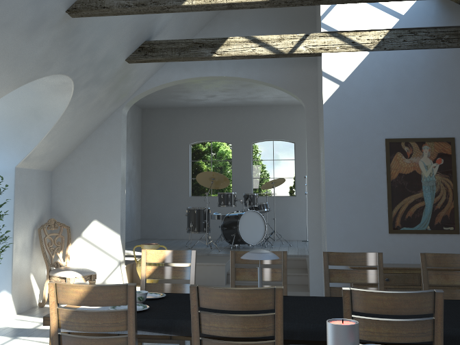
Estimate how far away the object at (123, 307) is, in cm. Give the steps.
Edges: (107, 307), (149, 307)
True size ≈ 26.3 cm
Size in pixels = 149 − 107 = 42 px
Focal length ≈ 610 px
Depth = focal length × true size / size in pixels = 610 × 26.3 / 42 = 382.0 cm
